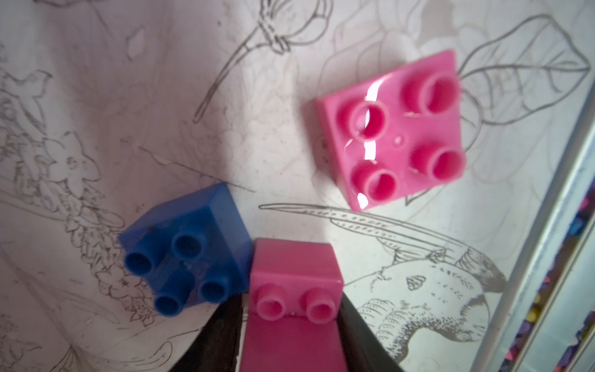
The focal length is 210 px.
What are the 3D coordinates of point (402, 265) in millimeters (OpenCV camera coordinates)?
(50, 34, 91)

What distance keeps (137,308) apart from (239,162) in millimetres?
85

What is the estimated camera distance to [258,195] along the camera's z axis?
8.0cm

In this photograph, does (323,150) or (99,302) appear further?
(99,302)

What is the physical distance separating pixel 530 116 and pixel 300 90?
0.261ft

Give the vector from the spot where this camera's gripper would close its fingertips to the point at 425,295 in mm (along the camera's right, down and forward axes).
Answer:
(64, -1, 1)

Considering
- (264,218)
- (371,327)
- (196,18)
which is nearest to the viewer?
(196,18)

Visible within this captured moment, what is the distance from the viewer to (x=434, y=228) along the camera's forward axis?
0.09 meters

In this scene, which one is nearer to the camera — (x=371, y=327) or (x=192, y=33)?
(x=192, y=33)

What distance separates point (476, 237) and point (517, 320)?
55 millimetres

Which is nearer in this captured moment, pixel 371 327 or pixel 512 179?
pixel 512 179

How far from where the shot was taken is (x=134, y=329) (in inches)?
4.03

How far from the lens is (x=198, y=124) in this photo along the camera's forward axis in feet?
0.23

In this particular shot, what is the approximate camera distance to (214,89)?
6.8 centimetres

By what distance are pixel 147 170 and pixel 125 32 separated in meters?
0.04

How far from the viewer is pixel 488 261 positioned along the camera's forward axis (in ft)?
0.30

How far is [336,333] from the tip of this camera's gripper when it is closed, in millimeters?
29

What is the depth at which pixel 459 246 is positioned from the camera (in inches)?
3.47

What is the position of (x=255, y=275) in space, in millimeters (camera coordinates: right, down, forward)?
(-11, 29, 70)

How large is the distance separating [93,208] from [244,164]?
62 mm

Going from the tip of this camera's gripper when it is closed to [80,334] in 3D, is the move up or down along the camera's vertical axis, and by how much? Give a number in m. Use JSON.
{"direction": "down", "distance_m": 0.021}

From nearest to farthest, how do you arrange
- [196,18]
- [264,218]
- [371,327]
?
[196,18]
[264,218]
[371,327]

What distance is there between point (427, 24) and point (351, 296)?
10.0cm

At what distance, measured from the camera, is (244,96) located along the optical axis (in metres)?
0.07

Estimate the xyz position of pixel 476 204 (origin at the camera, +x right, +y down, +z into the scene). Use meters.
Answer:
(0.074, 0.008, 0.082)

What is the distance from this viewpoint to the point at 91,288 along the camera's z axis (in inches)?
3.70

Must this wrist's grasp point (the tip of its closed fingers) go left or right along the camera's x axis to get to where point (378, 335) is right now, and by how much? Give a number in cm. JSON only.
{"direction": "right", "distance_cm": 4.5}
